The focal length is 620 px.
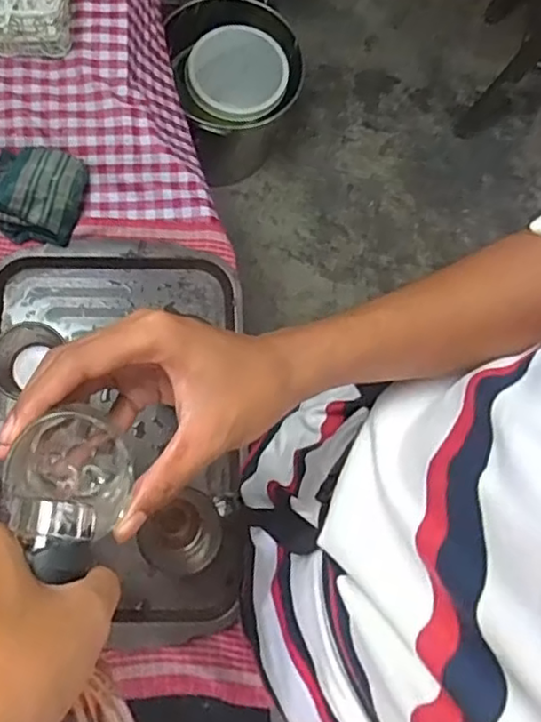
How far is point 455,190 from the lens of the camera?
173.2cm

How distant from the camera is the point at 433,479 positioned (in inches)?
13.19

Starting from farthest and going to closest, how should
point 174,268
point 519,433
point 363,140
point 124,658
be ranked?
point 363,140 → point 174,268 → point 124,658 → point 519,433

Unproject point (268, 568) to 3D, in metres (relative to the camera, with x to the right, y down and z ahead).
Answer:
(-0.007, 0.158, 0.521)

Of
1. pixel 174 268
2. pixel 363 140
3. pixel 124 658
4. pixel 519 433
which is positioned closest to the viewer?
pixel 519 433

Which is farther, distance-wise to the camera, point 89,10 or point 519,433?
point 89,10

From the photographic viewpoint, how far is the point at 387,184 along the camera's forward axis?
1.682 m

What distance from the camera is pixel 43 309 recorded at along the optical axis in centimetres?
71.2

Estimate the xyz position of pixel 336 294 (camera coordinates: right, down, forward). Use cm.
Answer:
(15.4, -17.7, 162.1)

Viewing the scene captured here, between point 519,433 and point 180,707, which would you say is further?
point 180,707

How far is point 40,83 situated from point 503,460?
26.98 inches

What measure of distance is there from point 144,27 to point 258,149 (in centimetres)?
80.7

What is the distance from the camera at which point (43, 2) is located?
0.717 m

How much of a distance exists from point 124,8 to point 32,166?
0.261 meters

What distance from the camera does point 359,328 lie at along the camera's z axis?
35.5 cm

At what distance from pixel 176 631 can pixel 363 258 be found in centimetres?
112.8

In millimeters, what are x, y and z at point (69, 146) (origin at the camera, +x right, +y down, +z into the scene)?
(-248, -268, 717)

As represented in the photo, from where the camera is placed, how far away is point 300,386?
336mm

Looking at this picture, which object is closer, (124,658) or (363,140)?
(124,658)

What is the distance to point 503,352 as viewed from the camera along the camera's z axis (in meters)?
0.406

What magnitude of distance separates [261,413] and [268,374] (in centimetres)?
1.9

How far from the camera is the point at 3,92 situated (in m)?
0.694

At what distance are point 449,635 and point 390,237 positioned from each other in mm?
1420
